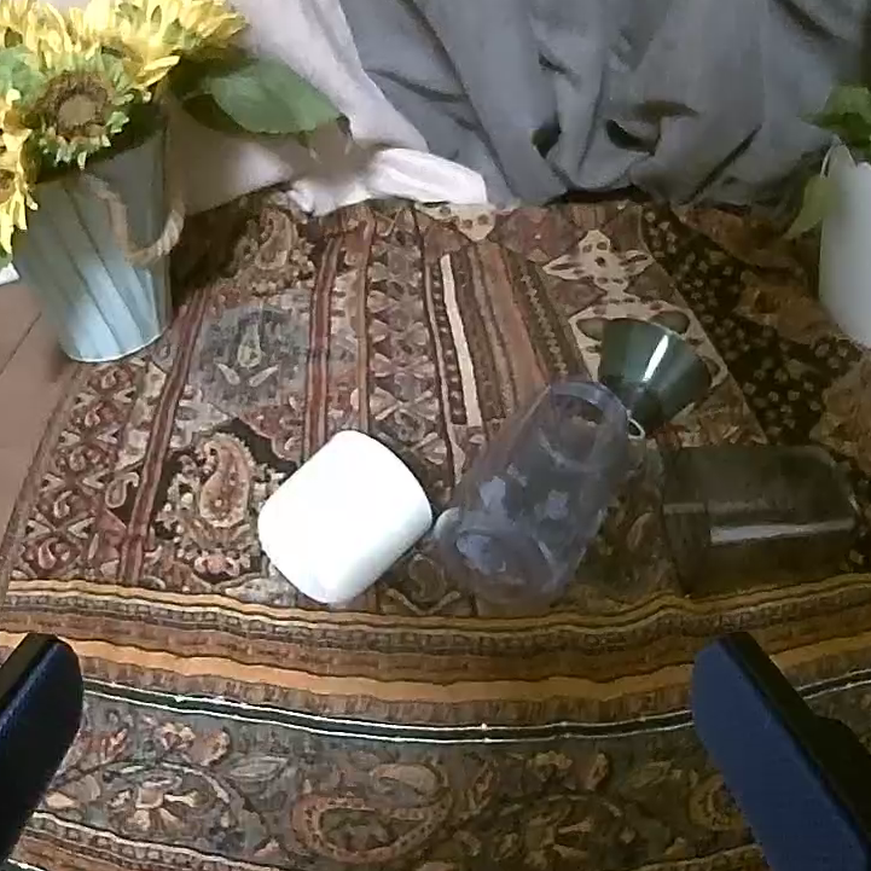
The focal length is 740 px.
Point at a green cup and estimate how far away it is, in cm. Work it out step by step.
Position in the image: (652, 364)
Edges: (613, 320), (684, 408)
Span in the image = √((684 − 613)² + (408 − 320)²) = 113 px
Physical span ≈ 6.8 cm
Depth = focal length × physical span ÷ span in the image = 740 × 6.8 ÷ 113 = 44.5 cm
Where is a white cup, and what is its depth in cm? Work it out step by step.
Position in the image: (344, 515)
Edges: (283, 575), (403, 463)
Span in the image = √((403 − 283)² + (575 − 463)²) = 164 px
Physical span ≈ 7.9 cm
Depth = focal length × physical span ÷ span in the image = 740 × 7.9 ÷ 164 = 35.6 cm
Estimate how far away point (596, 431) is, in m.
0.373
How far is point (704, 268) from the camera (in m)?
0.577
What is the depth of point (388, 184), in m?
0.631
